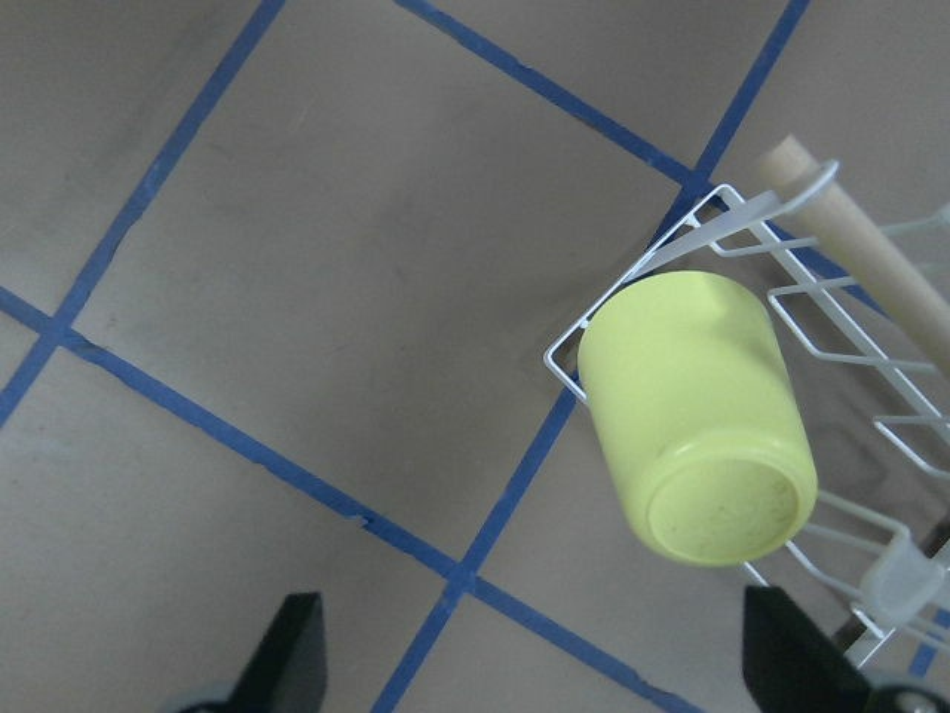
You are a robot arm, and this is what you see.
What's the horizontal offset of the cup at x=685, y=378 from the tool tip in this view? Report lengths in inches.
right: 2.1
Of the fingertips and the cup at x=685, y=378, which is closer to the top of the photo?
the cup at x=685, y=378
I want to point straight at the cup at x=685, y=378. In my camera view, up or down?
up
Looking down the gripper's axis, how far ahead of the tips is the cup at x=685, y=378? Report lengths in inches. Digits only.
2.5
